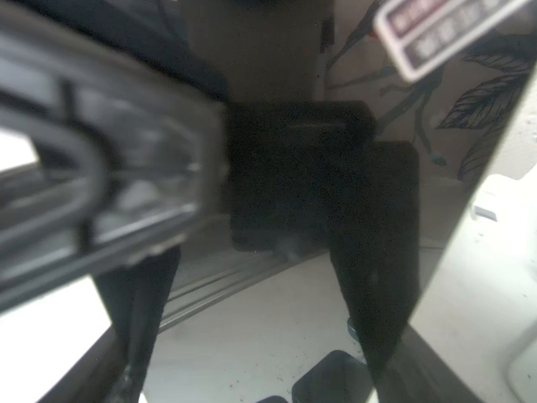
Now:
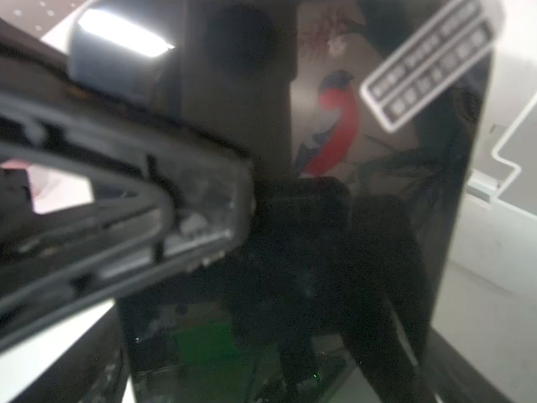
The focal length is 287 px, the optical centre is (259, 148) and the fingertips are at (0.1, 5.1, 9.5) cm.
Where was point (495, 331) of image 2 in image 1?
[431, 306]
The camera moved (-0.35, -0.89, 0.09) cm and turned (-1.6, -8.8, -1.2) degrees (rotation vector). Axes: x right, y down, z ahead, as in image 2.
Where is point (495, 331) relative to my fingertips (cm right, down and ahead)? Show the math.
Match in image 1: (431, 306)
Lens distortion: small
With the camera's turn undone = (431, 306) rotated by (1.6, 8.8, 1.2) degrees = (490, 317)
Parallax in y = 317 - 331 = -14 px
Pixels from centre = 317 - 148 = 169 px
Depth = (focal length * move down - pixels from centre * move ahead) / parallax = (287 * (-0.89) - 169 * 0.09) / (-14) = (-255.43 - 15.21) / (-14) = -270.64 / (-14) = 19.3 cm
Right of the camera: about 15.9 cm
Down from the camera: about 11.5 cm
From the fingertips = (right, down, depth) - fingertips = (15.9, 11.5, 19.3) - (0.1, 5.1, 9.5) = (15.8, 6.4, 9.8) cm
Between the fingers? no
